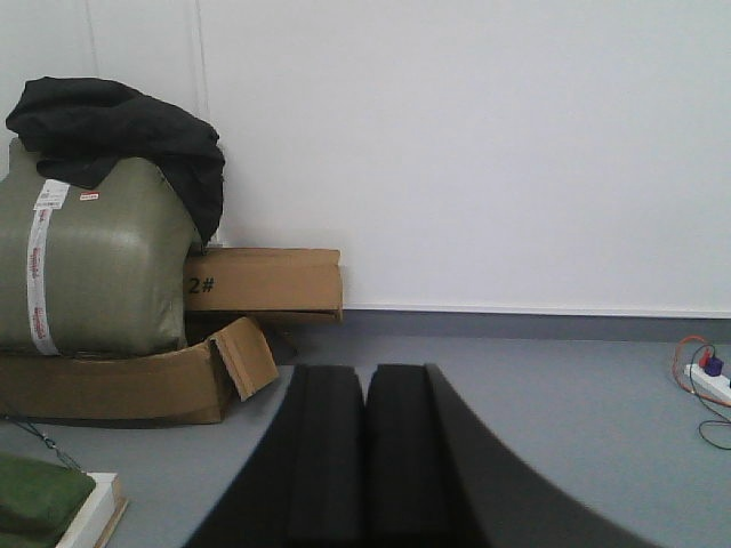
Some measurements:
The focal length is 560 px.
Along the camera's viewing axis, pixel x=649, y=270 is 196 centimetres out.
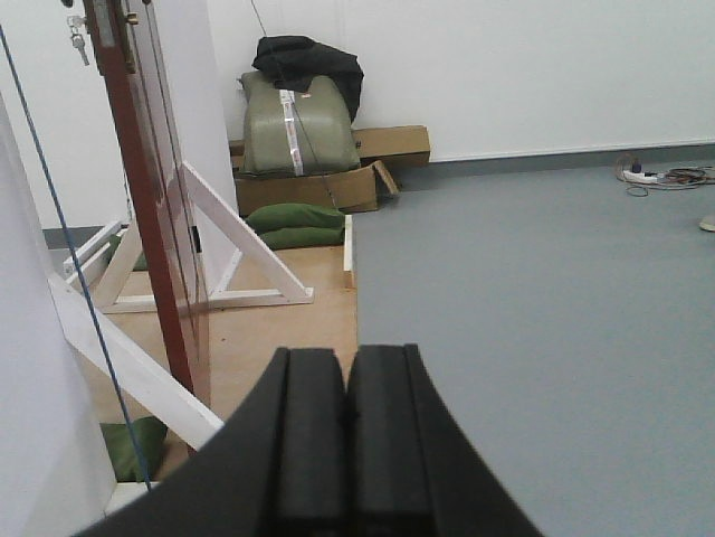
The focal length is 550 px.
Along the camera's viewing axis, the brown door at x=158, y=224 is 88 centimetres out.
